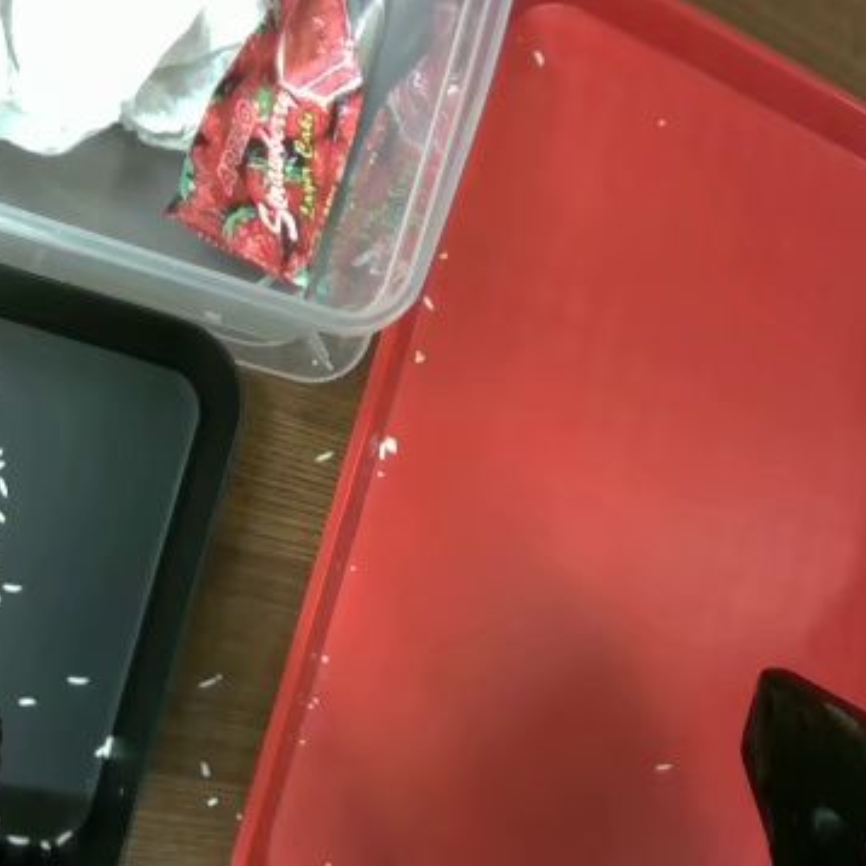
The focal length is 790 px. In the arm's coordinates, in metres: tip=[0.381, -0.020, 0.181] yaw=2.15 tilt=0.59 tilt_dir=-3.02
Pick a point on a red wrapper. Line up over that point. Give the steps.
Red wrapper: pixel (281, 119)
Going straight down, the gripper lands at: (215, 561)
Offset right in the image ≈ 0.017 m
Offset up in the image ≈ 0.154 m
Image right, in the arm's axes = (cos(yaw), sin(yaw)) = (cos(2.15), sin(2.15)) = (-0.547, 0.837)
Image up, in the arm's axes = (-sin(yaw), cos(yaw)) = (-0.837, -0.547)
Move = offset right * image right + offset up * image up = 0.017 * (-0.547, 0.837) + 0.154 * (-0.837, -0.547) = (-0.138, -0.070) m
New position = tip + move = (0.381, -0.020) + (-0.138, -0.070) = (0.243, -0.090) m
Length of the move = sqrt((-0.138)^2 + (-0.070)^2) = 0.155 m
Lined up to begin with (within 0.02 m)? 0.155 >= 0.02, so no
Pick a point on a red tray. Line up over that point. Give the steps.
Red tray: pixel (656, 516)
Going straight down, the gripper lands at: (215, 561)
Offset right in the image ≈ 0.182 m
Offset up in the image ≈ 0.016 m
Image right, in the arm's axes = (cos(yaw), sin(yaw)) = (cos(2.15), sin(2.15)) = (-0.547, 0.837)
Image up, in the arm's axes = (-sin(yaw), cos(yaw)) = (-0.837, -0.547)
Move = offset right * image right + offset up * image up = 0.182 * (-0.547, 0.837) + 0.016 * (-0.837, -0.547) = (-0.113, 0.144) m
New position = tip + move = (0.381, -0.020) + (-0.113, 0.144) = (0.268, 0.124) m
Length of the move = sqrt((-0.113)^2 + 0.144^2) = 0.183 m
Lined up to begin with (within 0.02 m)? 0.183 >= 0.02, so no
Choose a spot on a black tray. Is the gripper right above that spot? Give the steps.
Black tray: pixel (110, 402)
Going straight down, the gripper lands at: (215, 561)
Offset right in the image ≈ -0.037 m
Offset up in the image ≈ 0.055 m
Image right, in the arm's axes = (cos(yaw), sin(yaw)) = (cos(2.15), sin(2.15)) = (-0.547, 0.837)
Image up, in the arm's axes = (-sin(yaw), cos(yaw)) = (-0.837, -0.547)
Move = offset right * image right + offset up * image up = -0.037 * (-0.547, 0.837) + 0.055 * (-0.837, -0.547) = (-0.026, -0.061) m
New position = tip + move = (0.381, -0.020) + (-0.026, -0.061) = (0.355, -0.081) m
Length of the move = sqrt((-0.026)^2 + (-0.061)^2) = 0.066 m
Lined up (within 0.02 m)? 0.066 >= 0.02, so no
